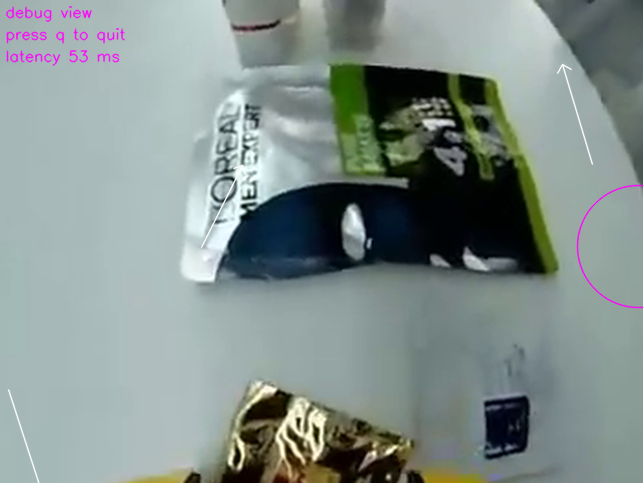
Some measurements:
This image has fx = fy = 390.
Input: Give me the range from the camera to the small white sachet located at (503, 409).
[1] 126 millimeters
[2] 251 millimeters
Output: [1]
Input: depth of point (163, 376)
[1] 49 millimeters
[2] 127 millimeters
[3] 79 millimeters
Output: [2]
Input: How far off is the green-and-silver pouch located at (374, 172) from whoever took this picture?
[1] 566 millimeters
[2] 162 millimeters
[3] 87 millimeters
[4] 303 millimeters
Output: [2]
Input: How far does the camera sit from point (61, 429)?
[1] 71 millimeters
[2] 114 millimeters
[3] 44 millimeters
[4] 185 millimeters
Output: [2]
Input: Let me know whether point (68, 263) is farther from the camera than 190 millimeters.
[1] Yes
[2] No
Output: [2]
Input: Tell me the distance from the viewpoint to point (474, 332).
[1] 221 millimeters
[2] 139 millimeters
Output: [2]
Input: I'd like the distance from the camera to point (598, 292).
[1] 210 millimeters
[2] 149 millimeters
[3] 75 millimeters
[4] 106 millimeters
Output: [2]
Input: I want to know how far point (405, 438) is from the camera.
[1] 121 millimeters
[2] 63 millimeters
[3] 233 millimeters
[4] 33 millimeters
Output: [1]
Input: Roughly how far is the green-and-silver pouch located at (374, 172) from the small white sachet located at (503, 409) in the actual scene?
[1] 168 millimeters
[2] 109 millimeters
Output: [2]
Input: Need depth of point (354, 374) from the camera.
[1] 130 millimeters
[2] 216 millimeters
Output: [1]
